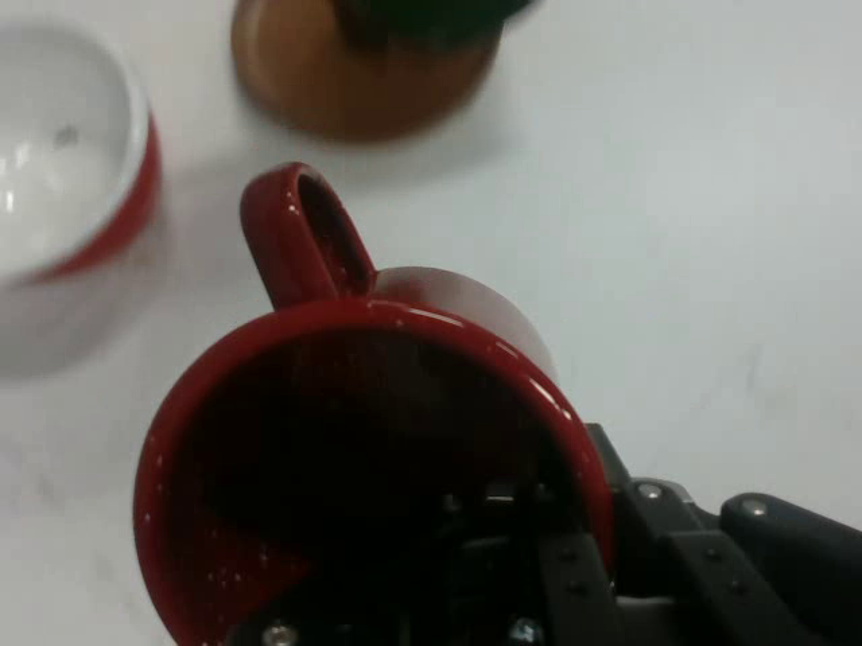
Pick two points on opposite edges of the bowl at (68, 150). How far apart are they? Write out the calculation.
Actual size ≈ 11.9 cm
Edge pixels: (78, 30), (78, 268)
Size in the image = 268 - 30 = 238 px
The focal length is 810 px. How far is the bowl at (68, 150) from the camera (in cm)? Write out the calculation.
Distance from the camera = focal length * actual size / size in the image = 810 * 11.9 / 238 = 40.5 cm
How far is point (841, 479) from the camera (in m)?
0.35
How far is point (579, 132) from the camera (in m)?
0.41
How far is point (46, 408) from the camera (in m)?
0.42
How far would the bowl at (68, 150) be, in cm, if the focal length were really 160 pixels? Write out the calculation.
Distance from the camera = focal length * actual size / size in the image = 160 * 11.9 / 238 = 8.0 cm
